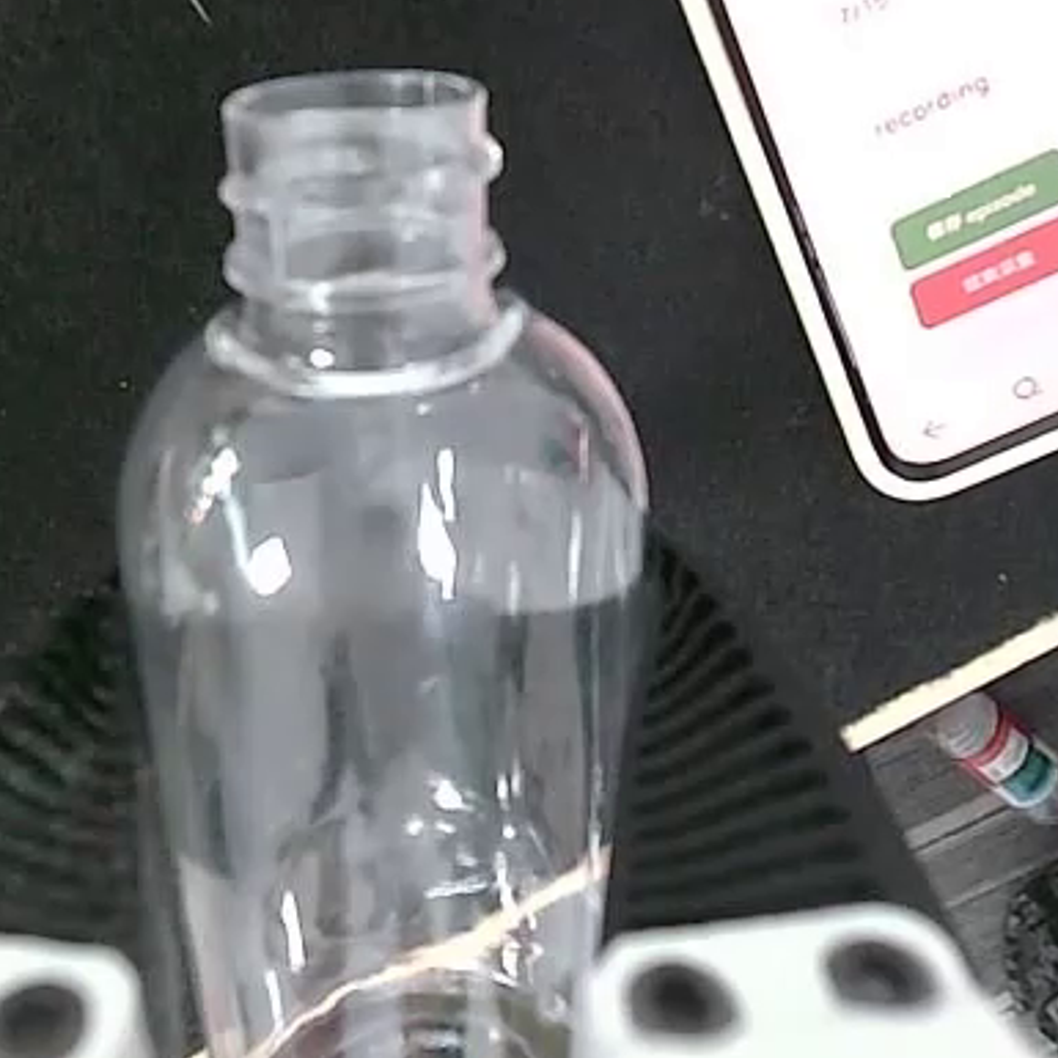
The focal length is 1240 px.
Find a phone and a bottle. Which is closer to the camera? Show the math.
Phone: at (1012, 6), depth: about 15.8 cm
Bottle: at (976, 732), depth: about 139.6 cm
Compare the depths: 15.8 < 139.6
Answer: phone
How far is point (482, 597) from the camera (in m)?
0.105
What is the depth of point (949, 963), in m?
0.077
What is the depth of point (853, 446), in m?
0.181
